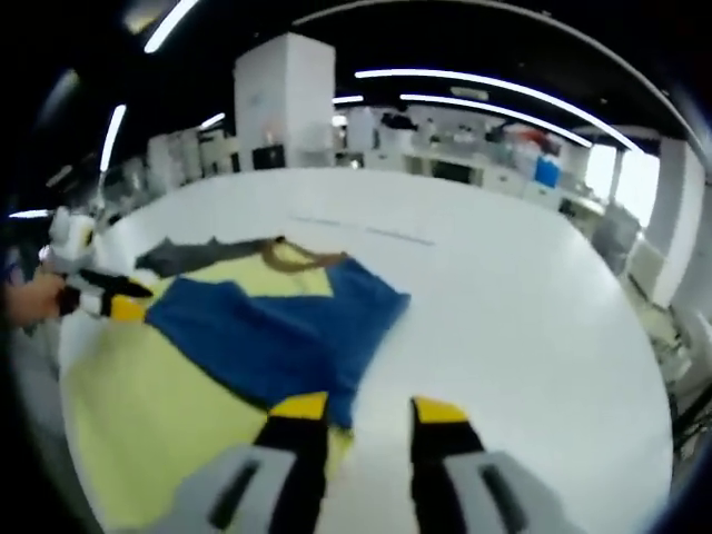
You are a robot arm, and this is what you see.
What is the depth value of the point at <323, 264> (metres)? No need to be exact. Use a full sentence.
The camera is separated from the point at <323, 264> by 0.30 metres.

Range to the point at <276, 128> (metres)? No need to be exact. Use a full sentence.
Relative to the camera, the point at <276, 128> sits at a depth of 2.14 metres.

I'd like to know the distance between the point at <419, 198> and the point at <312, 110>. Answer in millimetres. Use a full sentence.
The segment joining the point at <419, 198> and the point at <312, 110> has a length of 2778 millimetres.

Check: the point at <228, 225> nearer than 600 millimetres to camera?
yes

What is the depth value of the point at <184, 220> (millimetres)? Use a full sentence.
The point at <184, 220> lies at roughly 519 millimetres from the camera.

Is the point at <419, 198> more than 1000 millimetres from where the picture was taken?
no

